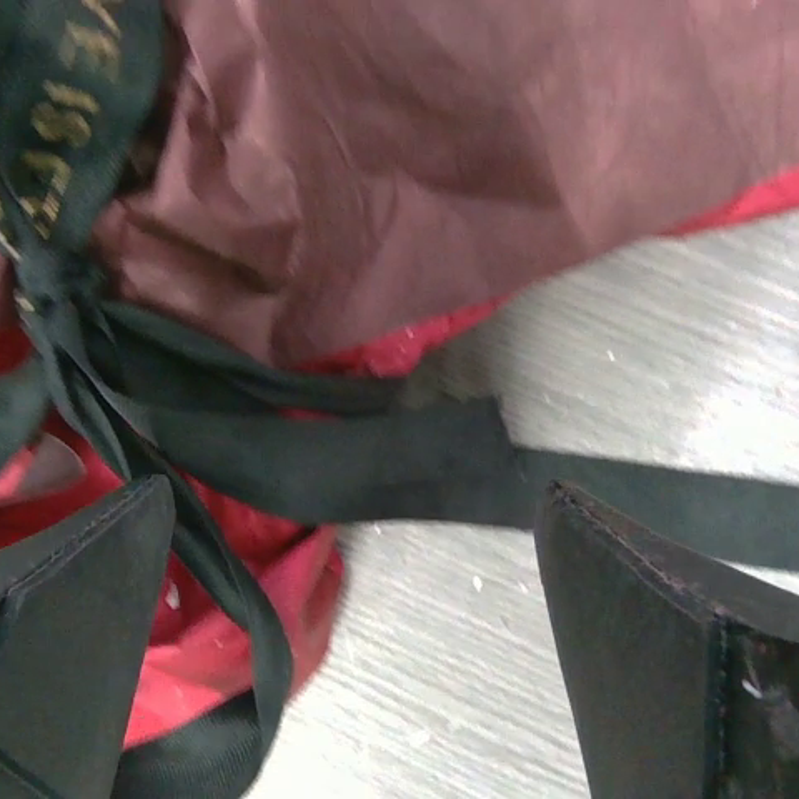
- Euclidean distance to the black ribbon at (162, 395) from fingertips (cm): 4
